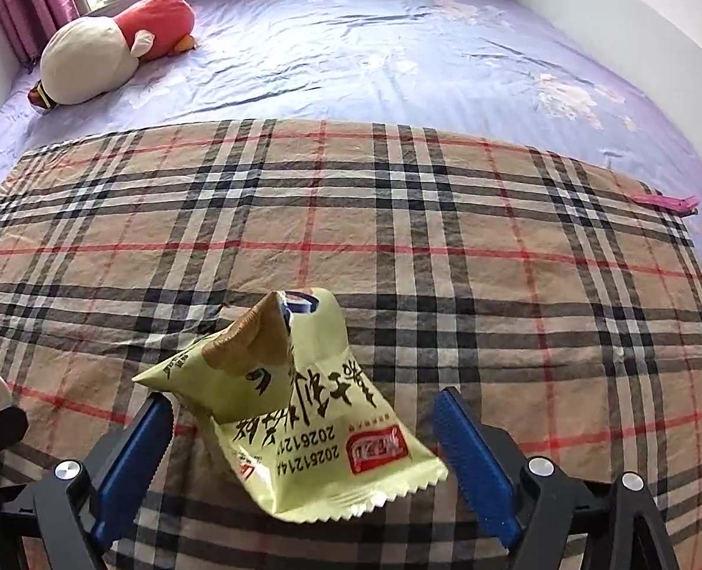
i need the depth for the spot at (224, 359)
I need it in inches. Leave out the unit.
3.9

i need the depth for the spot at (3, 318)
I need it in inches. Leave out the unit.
5.3

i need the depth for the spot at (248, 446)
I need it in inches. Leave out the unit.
3.6

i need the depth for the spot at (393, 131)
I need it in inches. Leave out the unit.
8.2

